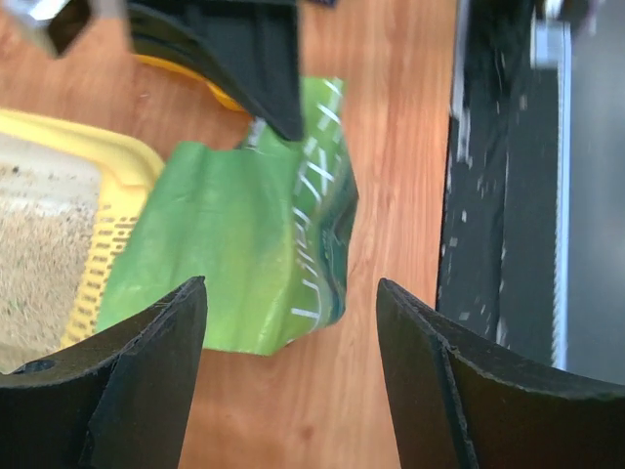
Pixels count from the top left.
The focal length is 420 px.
How much lateral travel brings the tool tip in line with the green pouch @ 245,222?
A: right 1.1 in
B: left 1.1 in
B: left 1.1 in
Approach-axis distance from fingertips to the green pouch @ 245,222, please.
A: 2.1 in
B: 3.3 in
B: 3.3 in
